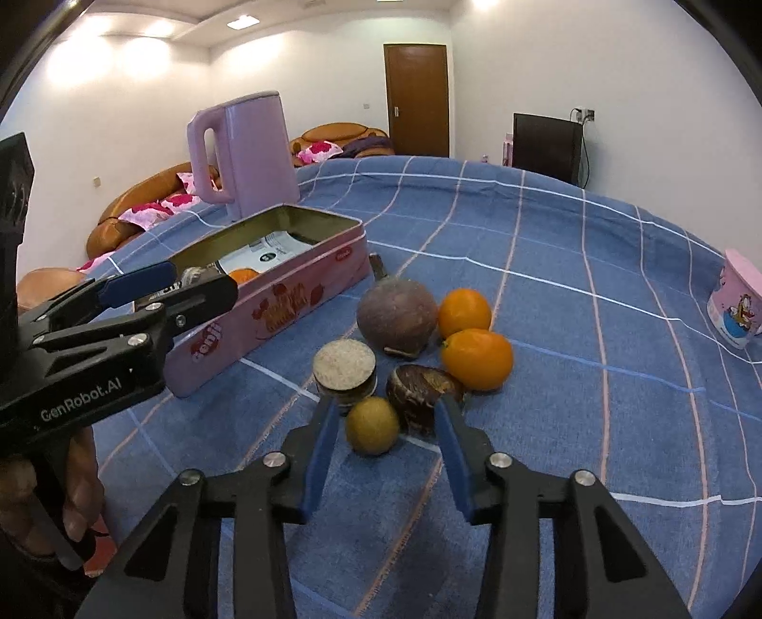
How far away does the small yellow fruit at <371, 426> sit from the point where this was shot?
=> About 12.5 cm.
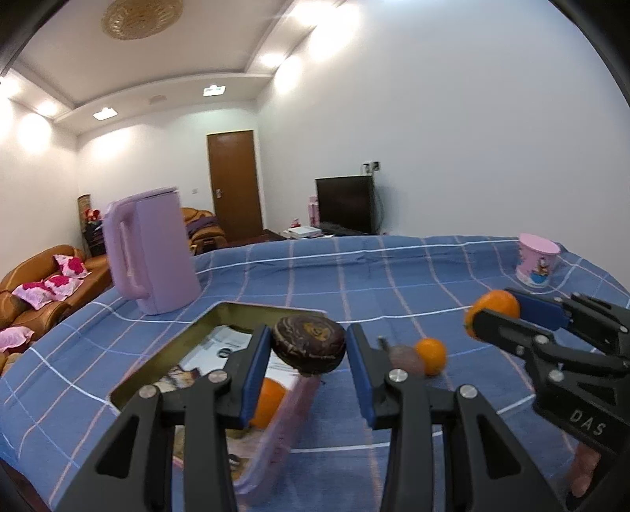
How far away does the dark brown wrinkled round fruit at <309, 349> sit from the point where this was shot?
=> About 10.8 cm.
